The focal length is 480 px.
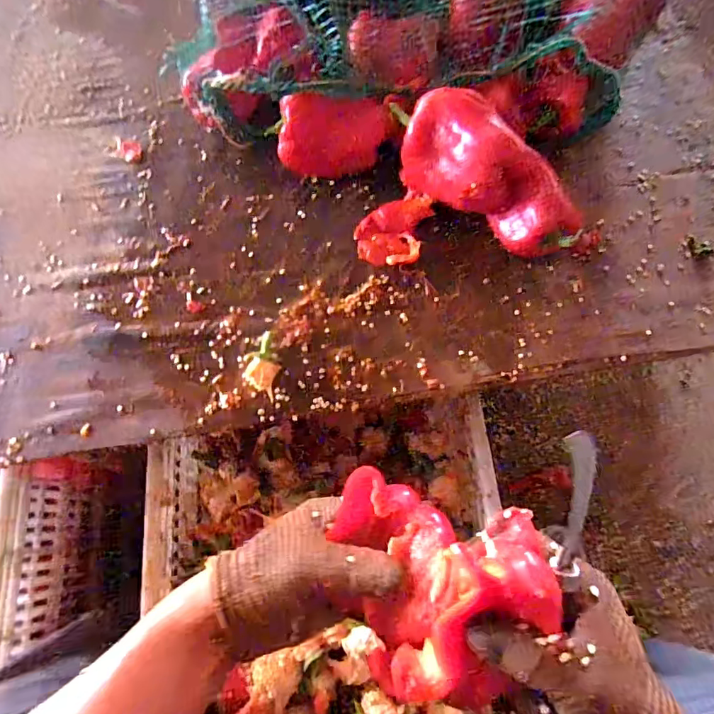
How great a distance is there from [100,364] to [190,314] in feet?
0.340

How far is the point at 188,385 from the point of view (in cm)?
48.4

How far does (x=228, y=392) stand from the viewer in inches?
18.89

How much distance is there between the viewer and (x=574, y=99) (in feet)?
1.669

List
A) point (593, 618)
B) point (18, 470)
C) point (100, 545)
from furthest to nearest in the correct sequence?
point (100, 545)
point (18, 470)
point (593, 618)

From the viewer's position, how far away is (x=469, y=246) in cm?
51.8

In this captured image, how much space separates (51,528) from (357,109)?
615 millimetres

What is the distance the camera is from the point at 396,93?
520 millimetres

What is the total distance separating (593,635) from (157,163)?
24.20 inches

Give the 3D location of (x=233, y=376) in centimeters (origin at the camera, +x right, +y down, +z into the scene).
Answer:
(-12.4, 2.0, 48.5)

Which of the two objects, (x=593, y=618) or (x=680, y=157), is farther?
(x=680, y=157)

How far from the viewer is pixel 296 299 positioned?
510 mm

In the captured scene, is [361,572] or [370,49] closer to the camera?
[361,572]

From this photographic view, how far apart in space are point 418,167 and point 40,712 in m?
0.523

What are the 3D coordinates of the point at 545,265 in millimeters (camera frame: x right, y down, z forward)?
(198, -97, 508)

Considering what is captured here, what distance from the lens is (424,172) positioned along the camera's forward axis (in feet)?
1.669

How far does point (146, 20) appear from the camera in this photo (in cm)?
66.6

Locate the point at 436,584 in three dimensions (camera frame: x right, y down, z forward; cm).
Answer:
(4.6, 13.1, 27.9)

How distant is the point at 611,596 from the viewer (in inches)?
10.94

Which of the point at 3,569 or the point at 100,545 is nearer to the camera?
the point at 3,569

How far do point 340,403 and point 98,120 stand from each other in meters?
0.474

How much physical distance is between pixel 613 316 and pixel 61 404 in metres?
0.569

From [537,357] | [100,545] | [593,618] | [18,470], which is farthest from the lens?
[100,545]
